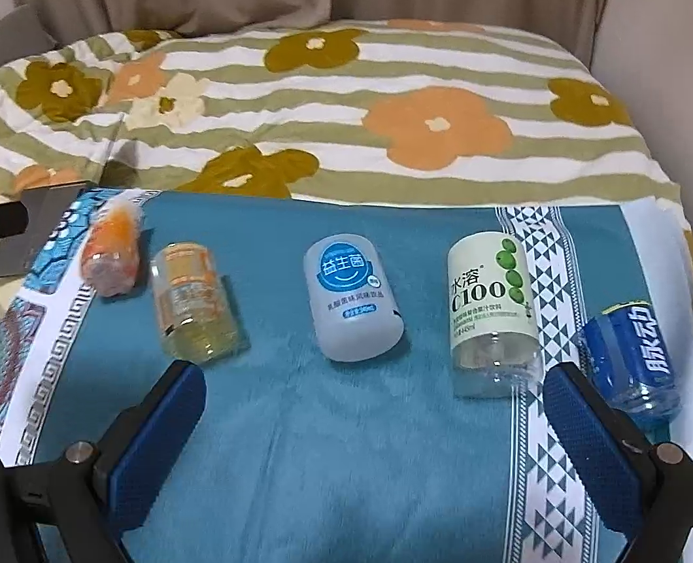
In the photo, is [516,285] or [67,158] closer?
[516,285]

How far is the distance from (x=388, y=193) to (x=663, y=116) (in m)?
0.778

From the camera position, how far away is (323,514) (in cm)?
23.7

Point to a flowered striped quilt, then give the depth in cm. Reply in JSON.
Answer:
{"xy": [344, 113], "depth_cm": 78.2}

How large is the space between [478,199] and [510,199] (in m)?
0.053

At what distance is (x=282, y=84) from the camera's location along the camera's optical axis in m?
0.873

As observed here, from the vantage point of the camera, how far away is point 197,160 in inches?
29.99

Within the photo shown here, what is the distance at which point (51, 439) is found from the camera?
0.271 metres

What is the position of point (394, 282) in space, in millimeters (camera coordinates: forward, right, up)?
(335, 40, -1)

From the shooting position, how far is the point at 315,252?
0.286 meters

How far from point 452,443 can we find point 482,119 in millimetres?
683

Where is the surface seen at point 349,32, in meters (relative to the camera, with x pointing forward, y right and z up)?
(0.959, -0.001, 0.686)

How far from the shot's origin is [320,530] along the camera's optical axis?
0.231 meters

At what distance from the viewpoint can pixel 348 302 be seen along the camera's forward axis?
0.259 m

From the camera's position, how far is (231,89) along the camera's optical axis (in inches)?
35.40

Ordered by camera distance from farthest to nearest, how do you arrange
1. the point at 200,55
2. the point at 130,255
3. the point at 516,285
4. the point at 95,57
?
the point at 95,57, the point at 200,55, the point at 130,255, the point at 516,285

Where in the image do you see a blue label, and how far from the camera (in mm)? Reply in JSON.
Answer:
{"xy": [345, 268], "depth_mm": 273}

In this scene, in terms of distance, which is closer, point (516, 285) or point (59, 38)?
point (516, 285)

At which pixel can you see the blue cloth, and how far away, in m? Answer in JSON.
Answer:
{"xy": [344, 446], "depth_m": 0.263}

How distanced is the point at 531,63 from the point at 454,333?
955 millimetres
